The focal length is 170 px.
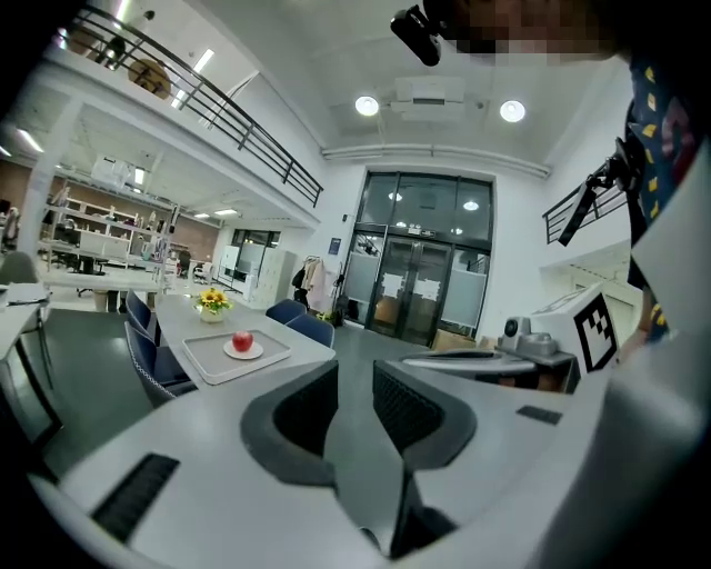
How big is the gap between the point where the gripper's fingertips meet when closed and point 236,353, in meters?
0.66

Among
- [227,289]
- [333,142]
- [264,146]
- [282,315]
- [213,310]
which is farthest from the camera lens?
[227,289]

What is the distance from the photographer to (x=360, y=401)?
1.64 meters

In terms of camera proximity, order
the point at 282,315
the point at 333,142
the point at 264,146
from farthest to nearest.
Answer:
the point at 333,142
the point at 264,146
the point at 282,315

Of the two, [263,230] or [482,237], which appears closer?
[482,237]

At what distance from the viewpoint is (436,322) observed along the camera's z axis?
11.916ft

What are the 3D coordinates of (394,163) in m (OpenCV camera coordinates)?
(1.112, -3.210, 3.955)

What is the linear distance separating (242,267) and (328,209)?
3788 mm

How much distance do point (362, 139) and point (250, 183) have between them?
11.653 ft

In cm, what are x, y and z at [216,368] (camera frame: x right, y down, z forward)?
(-44.2, 27.8, 41.6)

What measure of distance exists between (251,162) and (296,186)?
5.087ft

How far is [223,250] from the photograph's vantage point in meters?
5.54

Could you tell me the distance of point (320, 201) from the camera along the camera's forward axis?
469.2 cm

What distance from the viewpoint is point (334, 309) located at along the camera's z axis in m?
3.98

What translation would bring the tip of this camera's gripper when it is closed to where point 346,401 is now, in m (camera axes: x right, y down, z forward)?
(-0.092, 1.233, 1.473)

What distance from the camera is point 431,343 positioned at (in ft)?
11.85

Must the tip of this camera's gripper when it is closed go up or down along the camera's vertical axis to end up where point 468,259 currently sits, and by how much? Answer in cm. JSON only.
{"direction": "up", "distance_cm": 59.5}

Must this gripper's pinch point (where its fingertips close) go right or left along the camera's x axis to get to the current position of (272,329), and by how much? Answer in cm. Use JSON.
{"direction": "left", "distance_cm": 49.3}

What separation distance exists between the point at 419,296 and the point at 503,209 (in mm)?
2978

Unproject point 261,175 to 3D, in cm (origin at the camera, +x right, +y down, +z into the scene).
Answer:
(-173.7, -201.9, 262.6)

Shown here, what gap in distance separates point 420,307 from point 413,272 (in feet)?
2.75

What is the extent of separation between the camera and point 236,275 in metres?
5.49

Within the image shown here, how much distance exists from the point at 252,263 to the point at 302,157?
361.4 cm

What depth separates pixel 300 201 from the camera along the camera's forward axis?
3.85 metres

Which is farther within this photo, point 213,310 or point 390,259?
point 390,259

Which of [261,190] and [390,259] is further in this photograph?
[390,259]

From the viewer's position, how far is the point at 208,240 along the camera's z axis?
5.54 m
